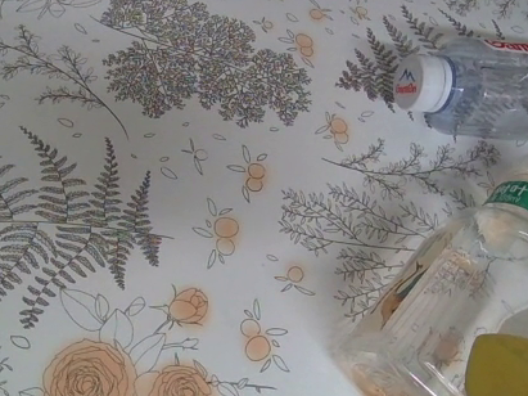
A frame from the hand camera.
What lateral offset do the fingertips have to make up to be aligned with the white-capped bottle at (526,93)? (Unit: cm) right 17.2 cm
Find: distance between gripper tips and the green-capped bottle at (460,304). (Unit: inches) 6.5 in
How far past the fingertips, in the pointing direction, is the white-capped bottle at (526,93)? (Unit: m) 0.195 m
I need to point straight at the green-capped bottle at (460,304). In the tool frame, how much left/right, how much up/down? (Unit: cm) right 10.8 cm / down 7.3 cm
